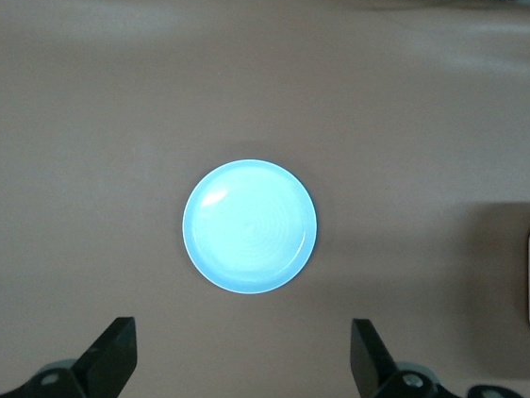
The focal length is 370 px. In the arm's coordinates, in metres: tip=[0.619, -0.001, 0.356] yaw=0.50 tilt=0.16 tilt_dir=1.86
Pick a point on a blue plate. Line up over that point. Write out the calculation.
Blue plate: at (249, 215)
Where the gripper would land: (252, 261)
Gap right in the image ≈ -0.002 m
Gap up in the image ≈ 0.065 m
Image right, in the arm's axes = (cos(yaw), sin(yaw)) = (cos(0.50), sin(0.50)) = (0.878, 0.479)
Image up, in the arm's axes = (-sin(yaw), cos(yaw)) = (-0.479, 0.878)
Move = gap right * image right + gap up * image up = -0.002 * (0.878, 0.479) + 0.065 * (-0.479, 0.878) = (-0.033, 0.056) m
Goal = tip + move = (0.619, -0.001) + (-0.033, 0.056) = (0.586, 0.055) m
Distance to move = sqrt((-0.033)^2 + 0.056^2) = 0.065 m
Lined up before moving (within 0.02 m)? 0.065 >= 0.02, so no
